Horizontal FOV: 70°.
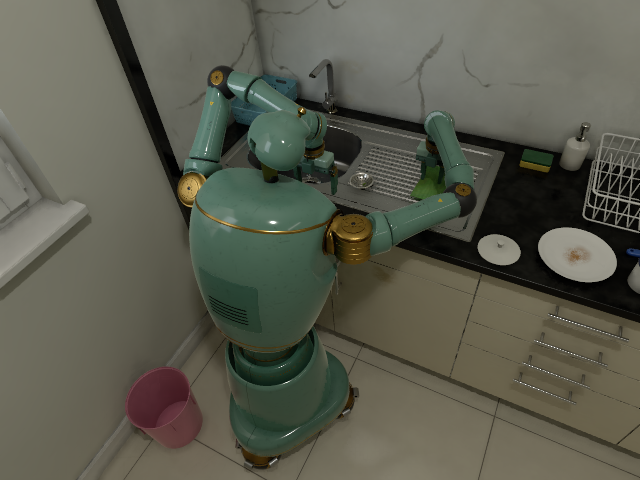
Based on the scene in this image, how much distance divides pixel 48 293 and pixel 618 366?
1691 mm

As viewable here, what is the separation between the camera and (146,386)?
5.878 feet

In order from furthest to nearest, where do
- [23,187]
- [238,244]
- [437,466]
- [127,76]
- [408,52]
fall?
[437,466] > [408,52] > [127,76] > [23,187] > [238,244]

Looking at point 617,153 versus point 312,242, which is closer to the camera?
point 312,242

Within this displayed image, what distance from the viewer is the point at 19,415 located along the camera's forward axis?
4.494 ft

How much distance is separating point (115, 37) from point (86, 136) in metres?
0.285

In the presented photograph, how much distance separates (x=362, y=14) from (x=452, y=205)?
83.2 cm

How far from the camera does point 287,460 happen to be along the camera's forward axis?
1765 millimetres

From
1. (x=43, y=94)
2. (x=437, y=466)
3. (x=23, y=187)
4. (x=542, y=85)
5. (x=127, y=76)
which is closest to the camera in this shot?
(x=43, y=94)

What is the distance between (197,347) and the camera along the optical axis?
213.0 centimetres

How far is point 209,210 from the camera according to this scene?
1.084 metres

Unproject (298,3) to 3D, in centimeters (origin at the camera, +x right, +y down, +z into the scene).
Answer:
(-7.9, -86.5, 166.8)

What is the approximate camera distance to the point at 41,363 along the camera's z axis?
1.386 m

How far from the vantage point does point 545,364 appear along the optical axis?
1.499 metres

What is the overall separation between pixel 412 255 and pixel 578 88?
2.418 feet

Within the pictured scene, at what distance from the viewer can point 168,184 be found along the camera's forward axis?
5.426ft

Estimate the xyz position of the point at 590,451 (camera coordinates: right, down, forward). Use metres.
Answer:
(1.015, 0.794, 1.712)

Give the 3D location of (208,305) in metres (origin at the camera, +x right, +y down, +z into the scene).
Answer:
(-0.300, 0.176, 1.226)

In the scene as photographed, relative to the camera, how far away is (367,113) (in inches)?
72.81

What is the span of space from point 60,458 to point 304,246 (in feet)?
4.069

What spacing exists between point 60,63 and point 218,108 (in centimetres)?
40.3

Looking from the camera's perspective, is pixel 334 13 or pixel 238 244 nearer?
pixel 238 244

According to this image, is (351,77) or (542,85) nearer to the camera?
(542,85)
